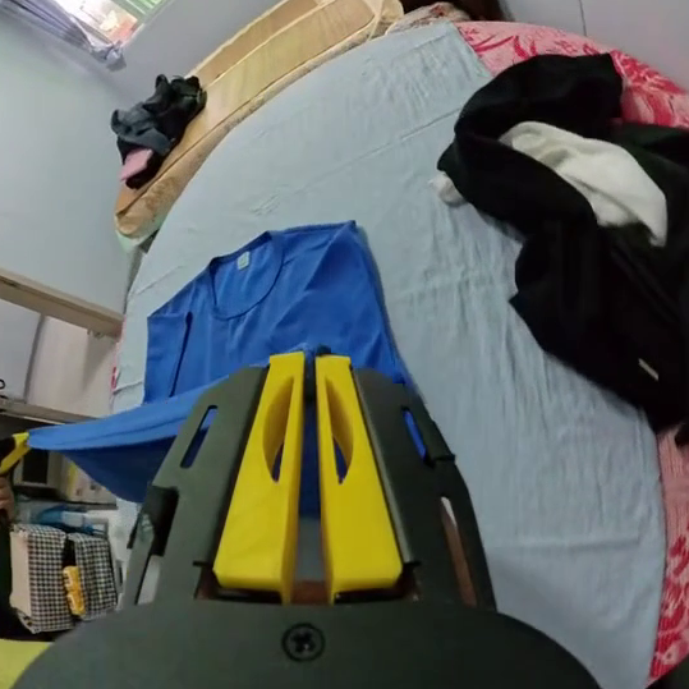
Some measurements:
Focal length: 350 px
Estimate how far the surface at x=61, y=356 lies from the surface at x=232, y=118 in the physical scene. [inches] 126.6 inches
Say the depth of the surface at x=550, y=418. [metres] 0.334 metres
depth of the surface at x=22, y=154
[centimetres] 190.0 centimetres
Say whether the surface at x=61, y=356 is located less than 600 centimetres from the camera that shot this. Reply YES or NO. YES
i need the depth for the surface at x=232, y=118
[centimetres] 156.9 centimetres
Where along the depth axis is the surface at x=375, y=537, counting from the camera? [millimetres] 64 millimetres
